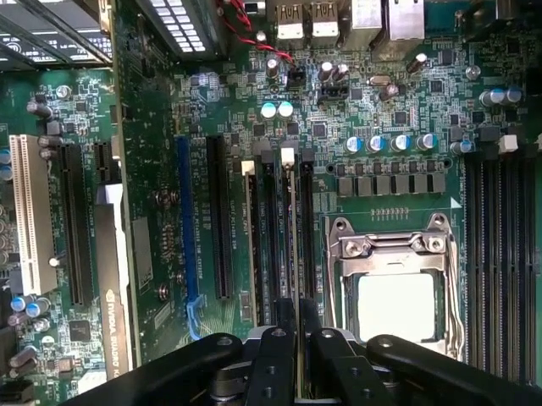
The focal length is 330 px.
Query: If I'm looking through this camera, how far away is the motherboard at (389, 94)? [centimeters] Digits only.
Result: 17.5
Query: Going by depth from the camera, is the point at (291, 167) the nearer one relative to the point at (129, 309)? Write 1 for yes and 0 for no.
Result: 0
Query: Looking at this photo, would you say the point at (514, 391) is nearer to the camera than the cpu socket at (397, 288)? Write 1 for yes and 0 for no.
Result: 1
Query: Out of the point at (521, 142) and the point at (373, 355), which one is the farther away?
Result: point at (521, 142)
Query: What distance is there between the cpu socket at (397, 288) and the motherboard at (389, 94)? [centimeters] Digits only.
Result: 10.6
